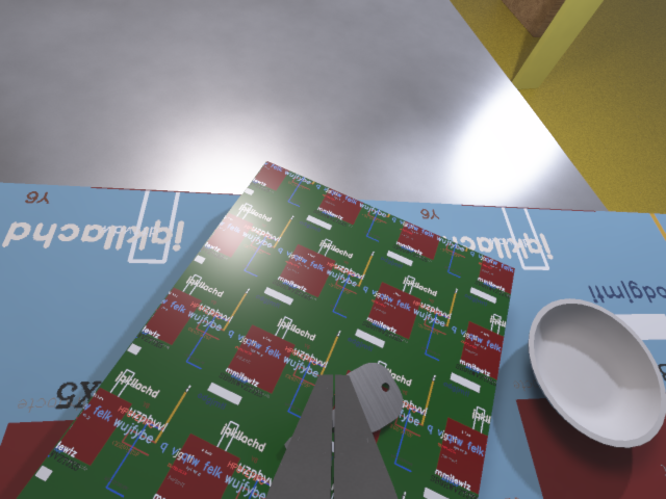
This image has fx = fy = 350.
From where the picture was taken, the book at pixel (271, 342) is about 0.17 m away.
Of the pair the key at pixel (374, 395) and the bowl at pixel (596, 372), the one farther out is the bowl.
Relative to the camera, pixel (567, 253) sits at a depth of 0.25 m.
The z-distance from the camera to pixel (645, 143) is 1.65 m.
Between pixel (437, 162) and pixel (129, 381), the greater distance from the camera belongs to pixel (437, 162).
